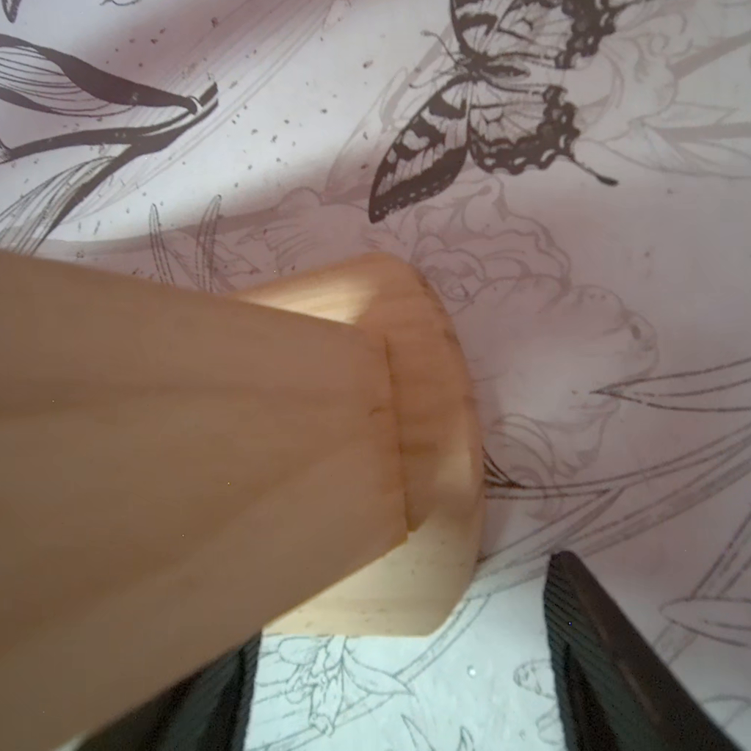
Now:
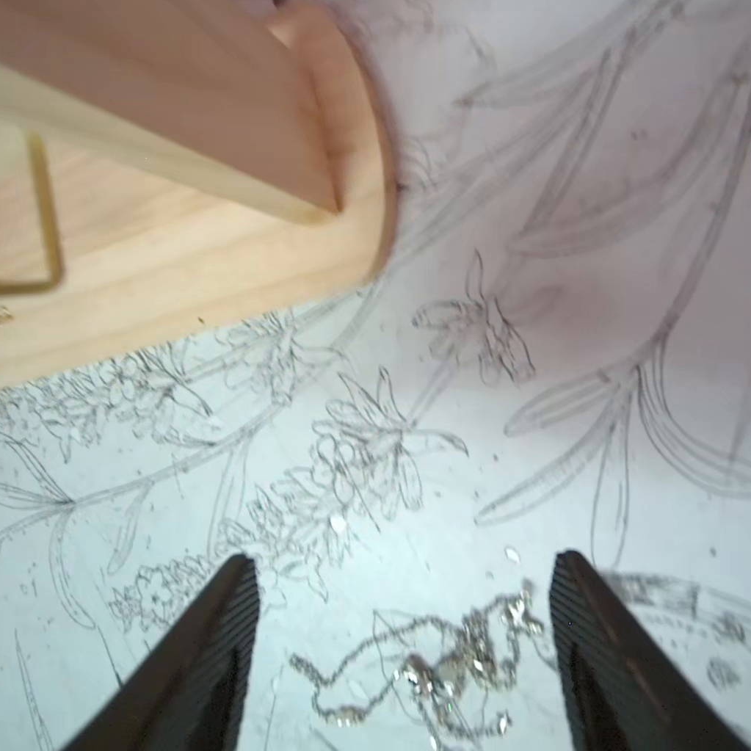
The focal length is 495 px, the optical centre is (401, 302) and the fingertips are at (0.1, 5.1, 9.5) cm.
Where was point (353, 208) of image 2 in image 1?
[432, 524]
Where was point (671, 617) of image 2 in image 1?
out of view
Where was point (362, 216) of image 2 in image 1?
[446, 539]
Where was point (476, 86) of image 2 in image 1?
[631, 378]
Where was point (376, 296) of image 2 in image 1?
[456, 624]
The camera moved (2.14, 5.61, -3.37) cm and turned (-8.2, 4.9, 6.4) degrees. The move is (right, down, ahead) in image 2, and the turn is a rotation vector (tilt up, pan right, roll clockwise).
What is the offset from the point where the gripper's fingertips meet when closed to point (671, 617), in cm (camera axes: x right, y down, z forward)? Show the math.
Match in image 1: out of view, so can't triangulate
Estimated depth ≈ 14.2 cm
Right of the camera ≈ 7.7 cm
Down from the camera ≈ 8.5 cm
Offset = (right, down, depth) - fingertips = (7.7, 8.5, 14.2) - (0.1, 5.1, 9.5) = (7.6, 3.4, 4.7) cm
Would closing now pinch that exact spot? no
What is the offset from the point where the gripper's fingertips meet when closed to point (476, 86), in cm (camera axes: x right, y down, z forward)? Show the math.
Match in image 1: (631, 378)
Lens distortion: small, but non-square pixels can throw off triangulation
Estimated depth ≈ 15.4 cm
Right of the camera ≈ 2.3 cm
Down from the camera ≈ -6.3 cm
Offset = (right, down, depth) - fingertips = (2.3, -6.3, 15.4) - (0.1, 5.1, 9.5) = (2.2, -11.4, 5.9) cm
Would closing now pinch that exact spot? no
